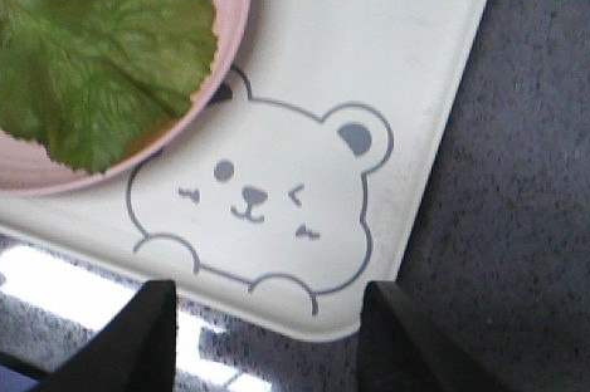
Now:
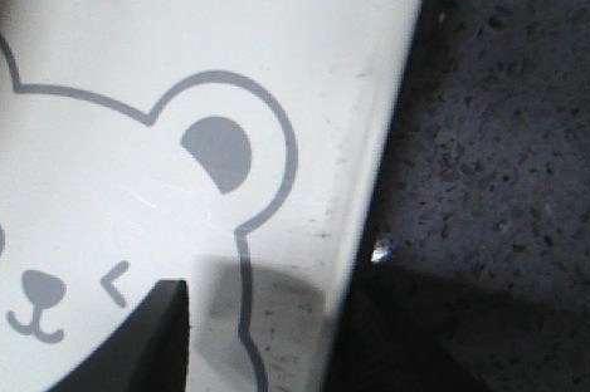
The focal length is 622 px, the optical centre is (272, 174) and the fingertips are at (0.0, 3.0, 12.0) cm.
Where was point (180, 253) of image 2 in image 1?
[331, 182]
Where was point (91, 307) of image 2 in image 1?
[281, 205]
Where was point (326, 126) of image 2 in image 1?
[408, 132]
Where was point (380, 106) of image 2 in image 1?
[438, 125]
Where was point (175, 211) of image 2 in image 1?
[330, 163]
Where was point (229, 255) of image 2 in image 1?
[357, 184]
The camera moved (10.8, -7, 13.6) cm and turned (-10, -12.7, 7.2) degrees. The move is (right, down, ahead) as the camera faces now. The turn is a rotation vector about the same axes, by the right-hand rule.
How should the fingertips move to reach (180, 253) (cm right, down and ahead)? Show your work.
Same point in image 1: (331, 182)
Lens distortion: small
Without the rotation = (331, 182) rotated by (10, 12.7, -7.2) degrees = (471, 53)
Disparity in x = 471 − 180 = 291 px
Pixels from centre = 471 − 272 = 199 px
Depth = (focal length × move right − pixels from centre × move ahead) / disparity = (622 × 10.8 − 199 × 13.6) / 291 = (6717.6 − 2706.4) / 291 = 4011.2 / 291 = 13.8 cm
Right of the camera = (x − centre x) × depth / focal length = (180 − 272) × 13.8 / 622 = -2.0 cm
Down from the camera = (y − centre y) × depth / focal length = (253 − 174) × 13.8 / 622 = 1.8 cm
From the fingertips = (right, down, depth) − fingertips = (-2.0, 1.8, 13.8) − (0.0, 3.0, 12.0) = (-2.0, -1.2, 1.8) cm
Between the fingers? no
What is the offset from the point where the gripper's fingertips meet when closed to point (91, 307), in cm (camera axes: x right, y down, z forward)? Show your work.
Same point in image 1: (281, 205)
Lens distortion: small
Without the rotation = (281, 205) rotated by (10, 12.7, -7.2) degrees = (419, 85)
Disparity in x = 419 − 91 = 328 px
Pixels from centre = 419 − 272 = 147 px
Depth = (focal length × move right − pixels from centre × move ahead) / disparity = (622 × 10.8 − 147 × 13.6) / 328 = (6717.6 − 1999.2) / 328 = 4718.4 / 328 = 14.4 cm
Right of the camera = (x − centre x) × depth / focal length = (91 − 272) × 14.4 / 622 = -4.2 cm
Down from the camera = (y − centre y) × depth / focal length = (307 − 174) × 14.4 / 622 = 3.1 cm
From the fingertips = (right, down, depth) − fingertips = (-4.2, 3.1, 14.4) − (0.0, 3.0, 12.0) = (-4.2, 0.1, 2.4) cm
Between the fingers? no
